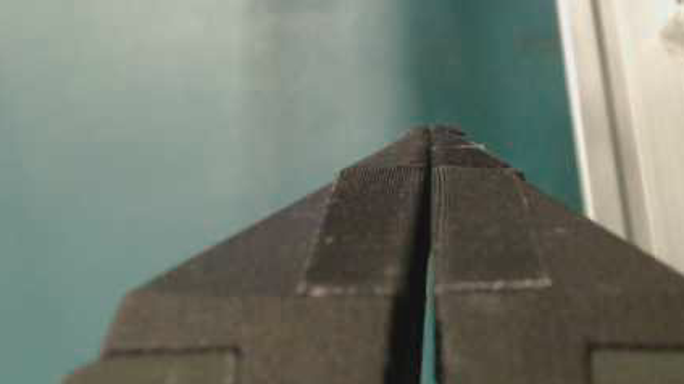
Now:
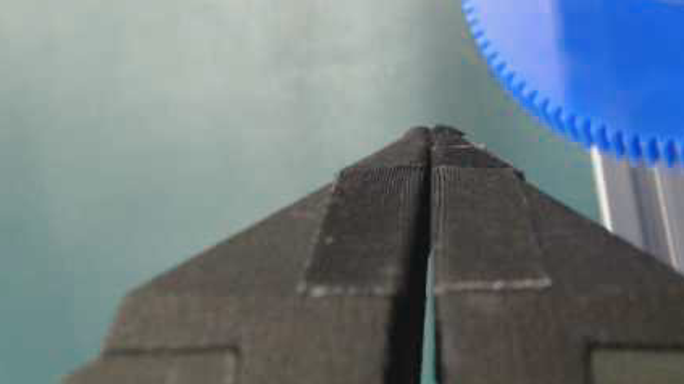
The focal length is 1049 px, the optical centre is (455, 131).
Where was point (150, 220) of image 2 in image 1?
[124, 168]
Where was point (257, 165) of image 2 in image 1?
[233, 115]
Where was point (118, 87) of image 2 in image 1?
[90, 30]
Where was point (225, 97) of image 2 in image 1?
[200, 43]
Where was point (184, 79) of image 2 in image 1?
[158, 23]
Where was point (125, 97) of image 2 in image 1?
[97, 40]
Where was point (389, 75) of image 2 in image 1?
[368, 25]
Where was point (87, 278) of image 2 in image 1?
[61, 226]
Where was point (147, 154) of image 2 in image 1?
[120, 100]
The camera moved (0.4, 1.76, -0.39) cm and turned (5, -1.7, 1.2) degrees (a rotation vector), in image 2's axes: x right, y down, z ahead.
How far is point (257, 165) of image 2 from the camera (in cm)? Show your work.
Match in image 1: (233, 115)
Lens distortion: small
Without the rotation = (233, 115) rotated by (-5, 1.7, -1.2) degrees = (265, 211)
Shift in y = 211 − 165 = 46 px
Pixels from centre = 211 − 131 = 80 px
Depth = (focal length × move down − pixels from centre × move ahead) ÷ shift = (1049 × 1.76 − 80 × (-0.39)) ÷ 46 = (1846.24 − (-31.2)) ÷ 46 = 1877.44 ÷ 46 = 40.8 cm
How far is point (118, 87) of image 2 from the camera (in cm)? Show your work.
Match in image 1: (90, 30)
Lens distortion: small
Without the rotation = (90, 30) rotated by (-5, 1.7, -1.2) degrees = (125, 130)
Shift in y = 130 − 87 = 43 px
Pixels from centre = 130 − 131 = -1 px
Depth = (focal length × move down − pixels from centre × move ahead) ÷ shift = (1049 × 1.76 − (-1) × (-0.39)) ÷ 43 = (1846.24 − 0.39) ÷ 43 = 1845.85 ÷ 43 = 42.9 cm
